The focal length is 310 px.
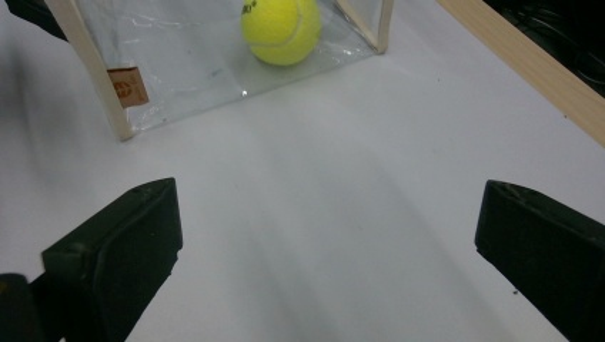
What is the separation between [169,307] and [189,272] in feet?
0.07

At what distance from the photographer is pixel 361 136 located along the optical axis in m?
0.25

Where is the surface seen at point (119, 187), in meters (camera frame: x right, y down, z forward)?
(-0.126, 0.012, 0.213)

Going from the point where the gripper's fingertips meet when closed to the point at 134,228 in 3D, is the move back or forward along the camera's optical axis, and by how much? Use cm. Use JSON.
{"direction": "back", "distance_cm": 4.6}

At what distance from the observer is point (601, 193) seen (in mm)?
248

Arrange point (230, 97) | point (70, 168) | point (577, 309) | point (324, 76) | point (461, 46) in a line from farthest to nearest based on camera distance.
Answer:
1. point (461, 46)
2. point (324, 76)
3. point (230, 97)
4. point (70, 168)
5. point (577, 309)

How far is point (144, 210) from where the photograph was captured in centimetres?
7.1

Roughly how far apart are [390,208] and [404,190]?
0.067 feet

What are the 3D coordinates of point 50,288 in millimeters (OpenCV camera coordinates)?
(-44, 21, 54)

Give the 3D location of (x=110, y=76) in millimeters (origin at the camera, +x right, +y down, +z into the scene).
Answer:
(-118, -58, 189)

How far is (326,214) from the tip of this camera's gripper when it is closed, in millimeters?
108

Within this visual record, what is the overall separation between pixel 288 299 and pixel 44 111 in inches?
9.12

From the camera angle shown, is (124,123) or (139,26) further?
(139,26)

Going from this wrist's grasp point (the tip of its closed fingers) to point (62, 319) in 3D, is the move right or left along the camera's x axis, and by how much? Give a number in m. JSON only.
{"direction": "left", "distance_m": 0.052}

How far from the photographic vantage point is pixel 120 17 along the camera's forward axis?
0.976 feet

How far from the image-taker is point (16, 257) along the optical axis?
185 mm

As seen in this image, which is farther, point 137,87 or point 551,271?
point 137,87

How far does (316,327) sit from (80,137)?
0.701 ft

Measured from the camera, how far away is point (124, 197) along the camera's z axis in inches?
3.00

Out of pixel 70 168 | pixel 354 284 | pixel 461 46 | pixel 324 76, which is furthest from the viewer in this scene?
pixel 461 46

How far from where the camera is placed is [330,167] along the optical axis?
23.6 cm

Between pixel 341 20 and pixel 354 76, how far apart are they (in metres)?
0.08

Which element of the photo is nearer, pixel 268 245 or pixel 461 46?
pixel 268 245

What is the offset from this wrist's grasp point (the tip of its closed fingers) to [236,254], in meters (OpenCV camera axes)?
(-0.051, 0.047, 0.086)

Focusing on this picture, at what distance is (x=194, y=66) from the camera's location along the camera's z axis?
0.901ft

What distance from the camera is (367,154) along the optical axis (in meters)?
0.24

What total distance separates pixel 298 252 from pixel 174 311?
3.17 inches
